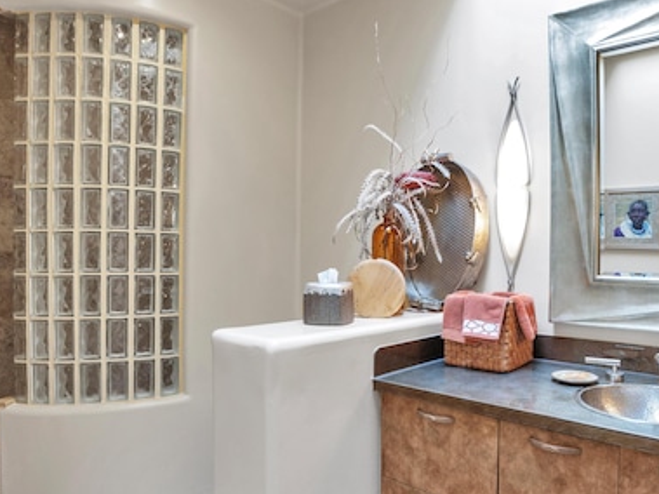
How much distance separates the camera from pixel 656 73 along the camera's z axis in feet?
5.42

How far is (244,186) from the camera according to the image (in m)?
2.87

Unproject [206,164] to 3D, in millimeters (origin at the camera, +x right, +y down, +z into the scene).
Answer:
(-594, -410, 2734)

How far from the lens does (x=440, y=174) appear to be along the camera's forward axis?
7.32 feet

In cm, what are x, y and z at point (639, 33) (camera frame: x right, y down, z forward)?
(109, -75, 167)

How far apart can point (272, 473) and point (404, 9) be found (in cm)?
216

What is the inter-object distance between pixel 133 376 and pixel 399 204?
1.53m

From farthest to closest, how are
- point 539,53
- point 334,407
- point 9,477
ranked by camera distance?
1. point 9,477
2. point 539,53
3. point 334,407

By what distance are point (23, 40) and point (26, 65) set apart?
0.12 metres

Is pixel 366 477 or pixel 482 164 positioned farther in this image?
pixel 482 164

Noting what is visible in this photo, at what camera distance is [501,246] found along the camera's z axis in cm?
206

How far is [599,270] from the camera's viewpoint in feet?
5.77

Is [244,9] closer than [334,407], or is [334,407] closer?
[334,407]

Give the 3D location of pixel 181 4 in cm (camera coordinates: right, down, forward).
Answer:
(-68, -116, 266)

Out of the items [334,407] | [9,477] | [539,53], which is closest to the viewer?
[334,407]

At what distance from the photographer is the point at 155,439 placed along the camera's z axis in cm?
257

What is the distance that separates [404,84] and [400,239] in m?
0.83

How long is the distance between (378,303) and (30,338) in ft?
5.49

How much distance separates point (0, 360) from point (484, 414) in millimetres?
2966

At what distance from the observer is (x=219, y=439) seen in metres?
1.63

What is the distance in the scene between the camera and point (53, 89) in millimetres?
2591

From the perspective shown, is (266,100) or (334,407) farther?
(266,100)

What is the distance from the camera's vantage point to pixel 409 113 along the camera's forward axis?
97.6 inches
